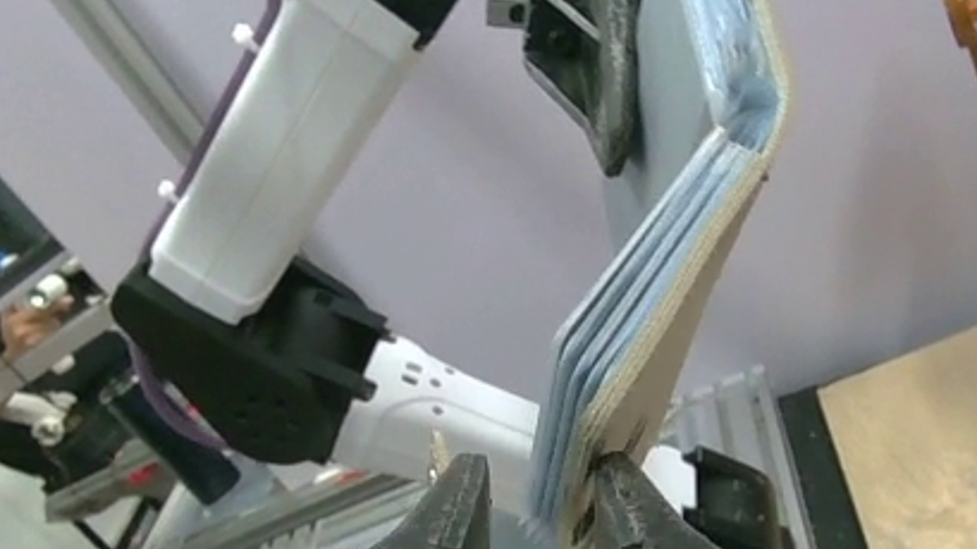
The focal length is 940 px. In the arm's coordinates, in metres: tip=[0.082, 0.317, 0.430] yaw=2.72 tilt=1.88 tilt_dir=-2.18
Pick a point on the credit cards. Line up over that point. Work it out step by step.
Credit cards: at (622, 304)
Where the gripper would land: (570, 512)
Gap right in the image ~ 0.022 m
Gap up in the image ~ 0.013 m
Image right, in the arm's axes = (cos(yaw), sin(yaw)) = (cos(2.72), sin(2.72)) = (-0.912, 0.409)
Image up, in the arm's axes = (-sin(yaw), cos(yaw)) = (-0.409, -0.912)
Move = gap right * image right + gap up * image up = 0.022 * (-0.912, 0.409) + 0.013 * (-0.409, -0.912) = (-0.025, -0.003) m
Target = tip + move = (0.082, 0.317) + (-0.025, -0.003) = (0.057, 0.314) m
Length of the move = sqrt((-0.025)**2 + (-0.003)**2) = 0.025 m
Lined up before the move (within 0.02 m)? 0.025 >= 0.02, so no
